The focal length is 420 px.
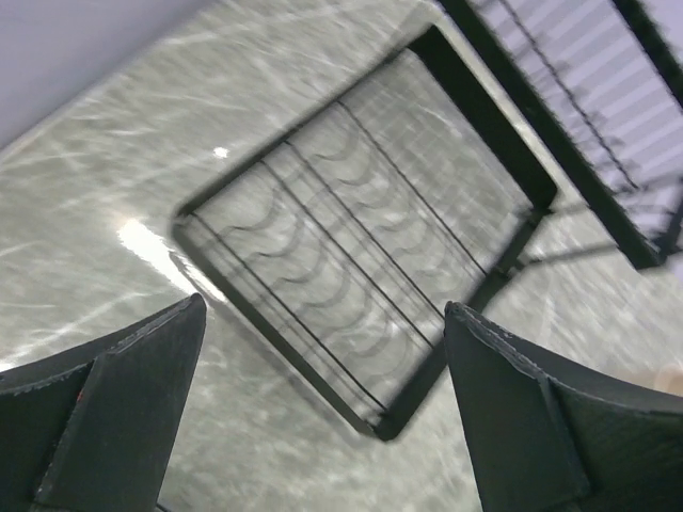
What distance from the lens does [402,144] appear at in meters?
0.534

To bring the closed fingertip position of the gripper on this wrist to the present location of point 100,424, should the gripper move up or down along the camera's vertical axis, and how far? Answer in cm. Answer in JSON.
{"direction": "down", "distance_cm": 1.7}

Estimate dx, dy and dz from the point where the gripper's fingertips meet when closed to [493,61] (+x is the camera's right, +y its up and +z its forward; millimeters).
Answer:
(111, 153, 134)

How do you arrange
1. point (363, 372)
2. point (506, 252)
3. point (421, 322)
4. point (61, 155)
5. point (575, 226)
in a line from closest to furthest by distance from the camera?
point (61, 155) → point (363, 372) → point (421, 322) → point (506, 252) → point (575, 226)

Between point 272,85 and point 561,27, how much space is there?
15.55 inches

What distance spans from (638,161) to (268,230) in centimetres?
49.3

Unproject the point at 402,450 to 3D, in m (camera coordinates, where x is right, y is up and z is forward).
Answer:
(0.069, -0.212, 0.458)

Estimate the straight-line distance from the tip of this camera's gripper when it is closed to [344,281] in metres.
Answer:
0.315

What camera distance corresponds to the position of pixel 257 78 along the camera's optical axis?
47.0cm

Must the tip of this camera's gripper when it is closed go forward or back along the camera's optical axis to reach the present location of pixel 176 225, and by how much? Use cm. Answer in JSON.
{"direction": "forward", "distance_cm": 22.8}

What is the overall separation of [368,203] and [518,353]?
41.1 cm

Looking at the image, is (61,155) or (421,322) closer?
(61,155)

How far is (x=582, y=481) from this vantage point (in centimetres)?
6.5

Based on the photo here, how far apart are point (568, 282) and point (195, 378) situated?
1.768ft

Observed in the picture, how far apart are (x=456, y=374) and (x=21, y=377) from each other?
0.112 metres

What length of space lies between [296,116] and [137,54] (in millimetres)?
173

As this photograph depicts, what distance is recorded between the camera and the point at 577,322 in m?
0.616

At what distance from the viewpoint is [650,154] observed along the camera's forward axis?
545 mm

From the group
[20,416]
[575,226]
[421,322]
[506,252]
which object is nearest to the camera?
[20,416]

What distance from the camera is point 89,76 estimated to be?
1.291 ft

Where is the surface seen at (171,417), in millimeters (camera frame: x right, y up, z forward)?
(-50, -47, 122)

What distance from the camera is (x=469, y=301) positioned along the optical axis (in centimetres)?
50.5

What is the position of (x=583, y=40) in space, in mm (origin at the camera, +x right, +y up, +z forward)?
(323, 291, 549)

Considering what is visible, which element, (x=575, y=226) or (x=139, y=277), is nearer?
(x=139, y=277)

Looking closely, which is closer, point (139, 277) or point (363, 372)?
point (139, 277)

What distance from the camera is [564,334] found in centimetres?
60.0

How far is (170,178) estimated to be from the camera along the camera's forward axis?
0.409 m
